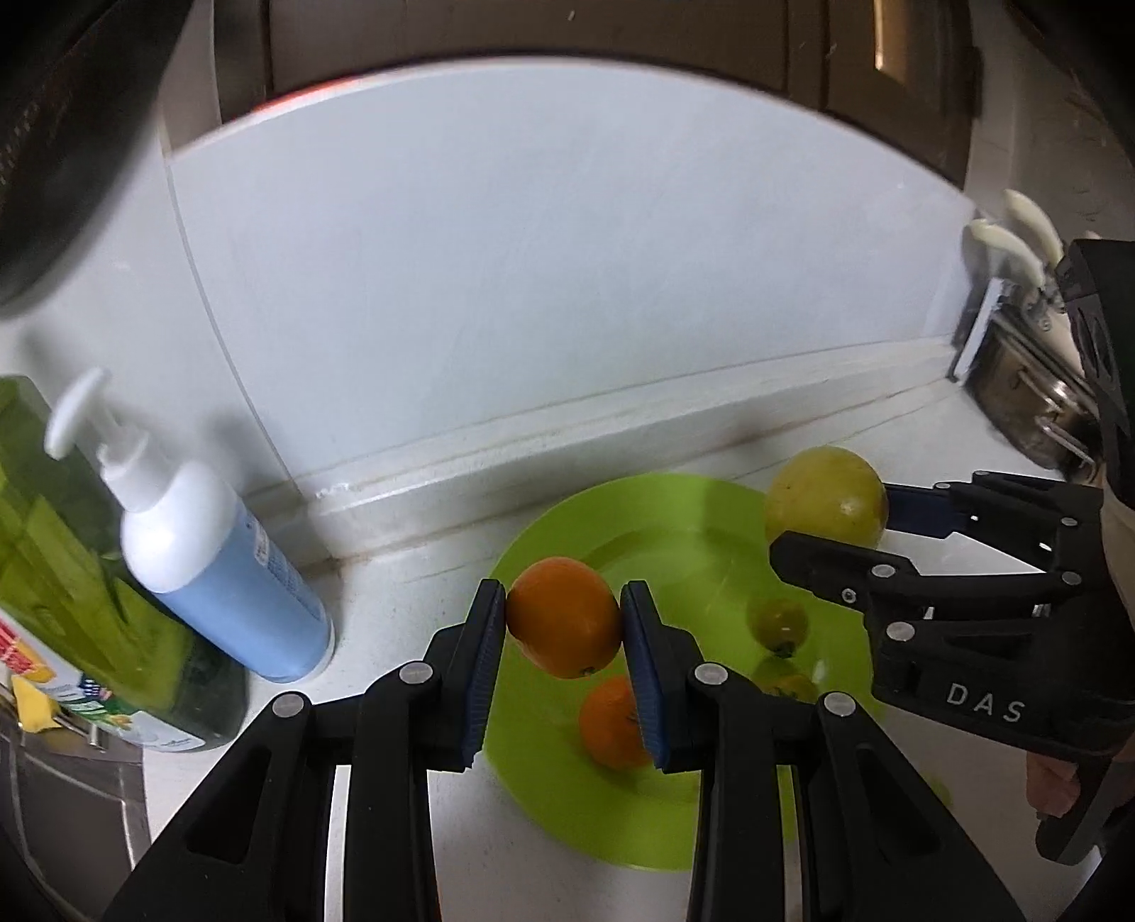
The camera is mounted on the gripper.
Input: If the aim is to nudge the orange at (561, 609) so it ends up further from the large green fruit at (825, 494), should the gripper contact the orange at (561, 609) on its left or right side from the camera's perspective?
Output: right
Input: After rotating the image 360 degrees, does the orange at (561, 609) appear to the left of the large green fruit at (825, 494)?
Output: yes
